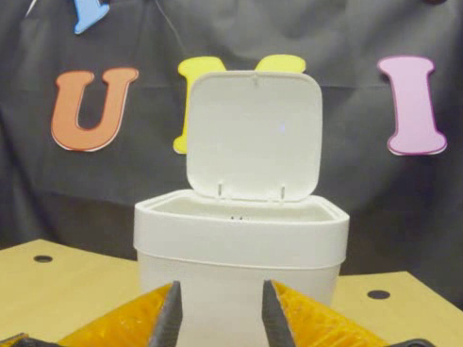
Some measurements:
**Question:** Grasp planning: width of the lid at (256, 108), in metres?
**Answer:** Around 0.186 m.

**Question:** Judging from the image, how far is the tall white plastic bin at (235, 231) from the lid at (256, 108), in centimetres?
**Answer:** Around 22.8 cm.

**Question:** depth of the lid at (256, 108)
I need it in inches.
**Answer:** Around 16.2 in.

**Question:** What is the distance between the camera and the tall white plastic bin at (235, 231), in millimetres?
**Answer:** Around 235 mm.

